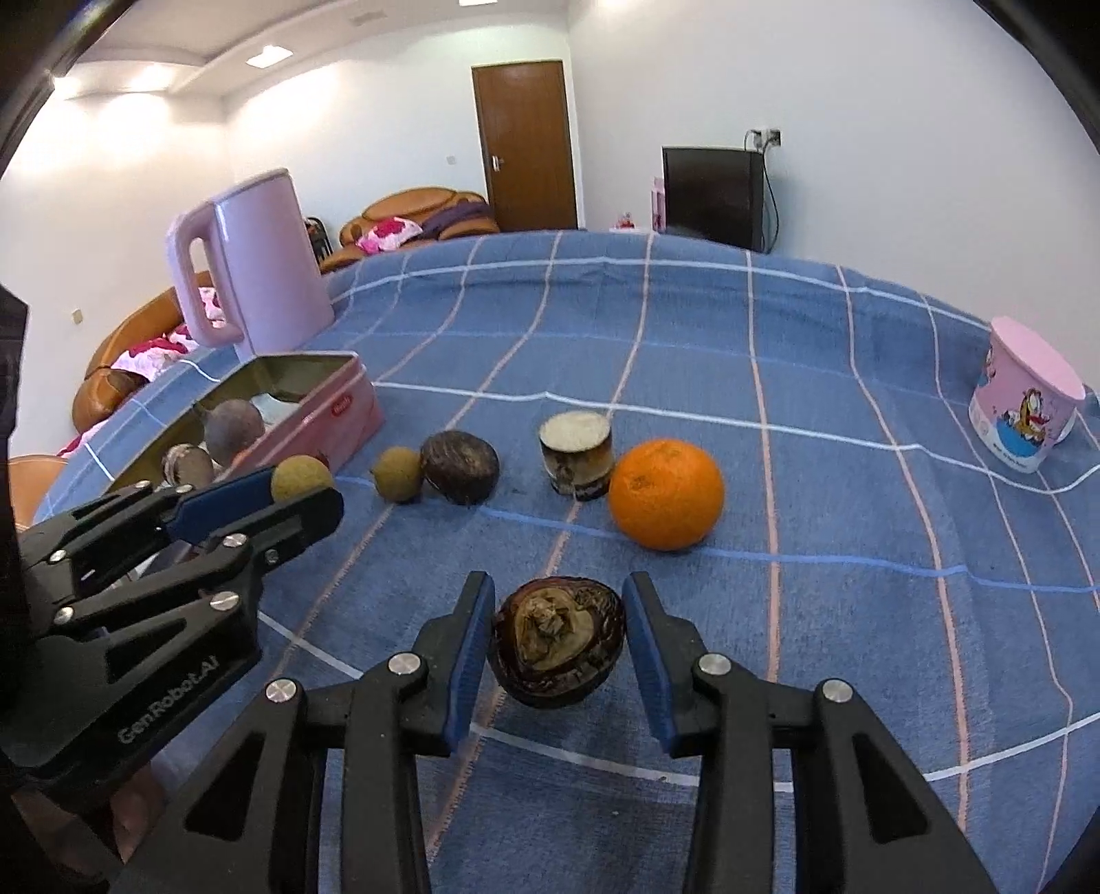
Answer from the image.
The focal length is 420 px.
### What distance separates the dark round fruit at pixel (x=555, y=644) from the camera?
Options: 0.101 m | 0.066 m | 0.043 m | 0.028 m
0.101 m

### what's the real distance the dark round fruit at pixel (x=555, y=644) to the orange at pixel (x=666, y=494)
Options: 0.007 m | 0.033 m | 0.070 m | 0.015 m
0.070 m

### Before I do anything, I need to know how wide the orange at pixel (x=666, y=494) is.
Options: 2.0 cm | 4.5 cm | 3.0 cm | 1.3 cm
4.5 cm

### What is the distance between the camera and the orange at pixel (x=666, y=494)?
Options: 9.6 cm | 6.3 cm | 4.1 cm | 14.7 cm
14.7 cm

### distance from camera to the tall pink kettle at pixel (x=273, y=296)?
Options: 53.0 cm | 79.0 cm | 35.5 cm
35.5 cm

